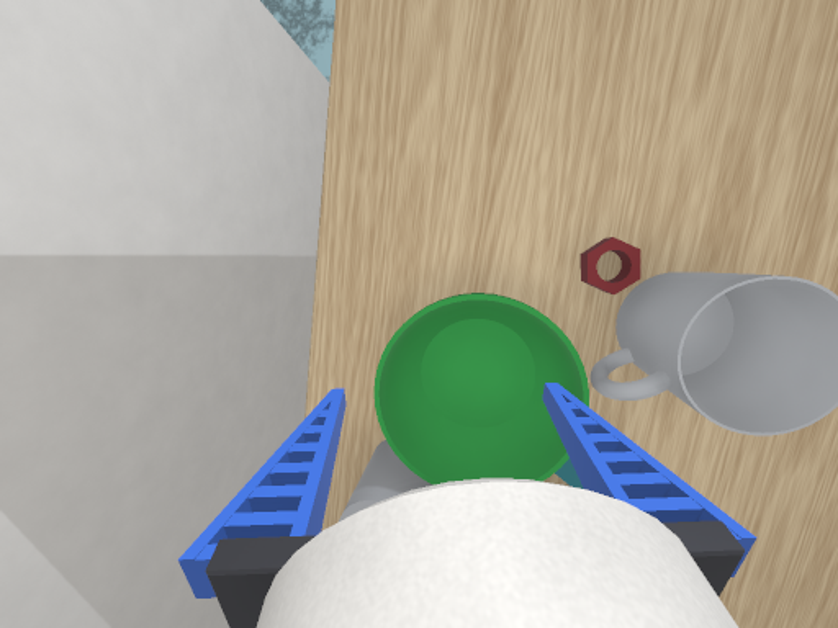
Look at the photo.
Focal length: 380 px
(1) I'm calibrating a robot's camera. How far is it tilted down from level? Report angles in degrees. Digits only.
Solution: 78
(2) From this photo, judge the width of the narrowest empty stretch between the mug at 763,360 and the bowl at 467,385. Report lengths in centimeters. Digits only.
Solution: 0.5
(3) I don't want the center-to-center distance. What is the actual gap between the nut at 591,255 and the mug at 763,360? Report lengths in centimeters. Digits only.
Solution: 0.7
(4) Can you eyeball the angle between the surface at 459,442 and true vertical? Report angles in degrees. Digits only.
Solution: 36
